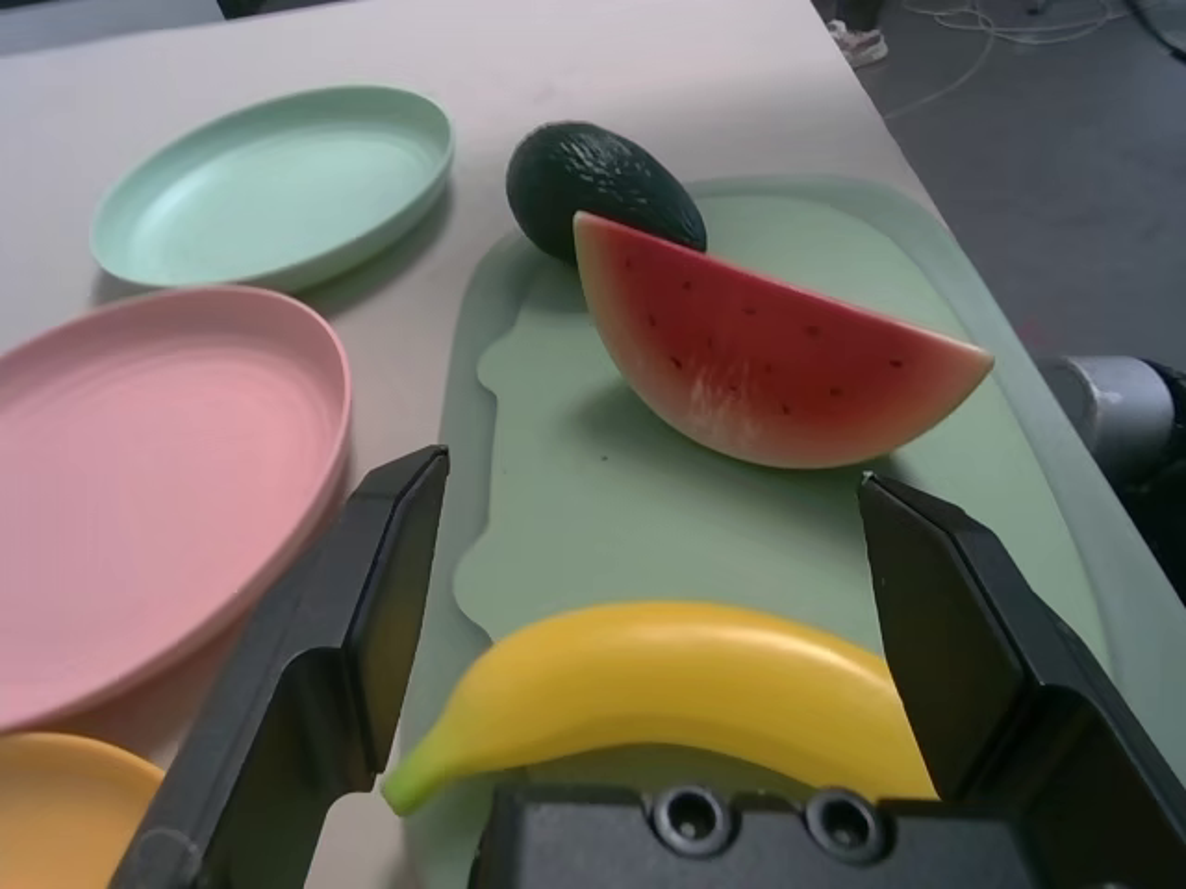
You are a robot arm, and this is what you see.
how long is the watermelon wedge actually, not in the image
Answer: 11 centimeters
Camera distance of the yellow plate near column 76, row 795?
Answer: 21 centimeters
